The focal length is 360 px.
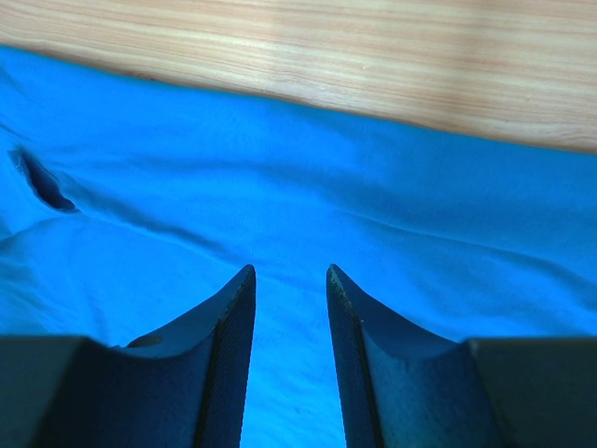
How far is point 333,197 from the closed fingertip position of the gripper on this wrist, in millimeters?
51

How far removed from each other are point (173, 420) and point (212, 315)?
35mm

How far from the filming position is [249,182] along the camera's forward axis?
0.197 metres

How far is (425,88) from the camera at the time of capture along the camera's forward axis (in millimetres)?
150

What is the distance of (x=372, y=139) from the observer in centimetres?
16.5

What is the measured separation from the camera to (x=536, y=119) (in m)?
0.139

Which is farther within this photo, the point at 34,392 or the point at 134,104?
the point at 134,104

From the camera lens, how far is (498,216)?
0.156 meters

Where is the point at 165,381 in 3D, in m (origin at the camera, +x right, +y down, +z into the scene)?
(-0.017, 0.021, 0.048)

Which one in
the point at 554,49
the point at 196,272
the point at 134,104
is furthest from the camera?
the point at 196,272

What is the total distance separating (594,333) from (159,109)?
241mm

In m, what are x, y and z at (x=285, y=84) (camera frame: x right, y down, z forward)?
(-0.004, -0.066, 0.172)

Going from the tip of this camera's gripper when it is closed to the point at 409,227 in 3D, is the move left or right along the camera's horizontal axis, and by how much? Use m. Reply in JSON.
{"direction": "right", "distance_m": 0.056}

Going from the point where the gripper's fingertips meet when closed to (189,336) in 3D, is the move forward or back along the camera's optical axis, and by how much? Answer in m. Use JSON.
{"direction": "back", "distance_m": 0.073}

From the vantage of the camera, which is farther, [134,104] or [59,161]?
[59,161]

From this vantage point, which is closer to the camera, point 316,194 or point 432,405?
point 432,405

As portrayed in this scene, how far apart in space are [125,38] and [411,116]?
6.23 inches

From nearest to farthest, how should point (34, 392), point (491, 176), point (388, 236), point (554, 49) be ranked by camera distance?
point (34, 392) < point (554, 49) < point (491, 176) < point (388, 236)

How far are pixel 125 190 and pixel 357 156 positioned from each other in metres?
0.154

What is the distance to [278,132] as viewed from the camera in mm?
180

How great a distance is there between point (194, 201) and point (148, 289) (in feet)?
0.315

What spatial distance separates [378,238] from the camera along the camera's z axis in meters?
0.183

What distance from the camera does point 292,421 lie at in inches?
10.49

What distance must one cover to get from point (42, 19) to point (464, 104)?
0.240m

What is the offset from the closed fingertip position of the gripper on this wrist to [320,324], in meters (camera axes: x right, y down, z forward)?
(0.017, 0.042, 0.070)

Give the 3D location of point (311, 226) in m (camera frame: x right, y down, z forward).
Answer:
(0.009, 0.002, 0.194)

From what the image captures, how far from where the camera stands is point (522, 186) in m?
0.148
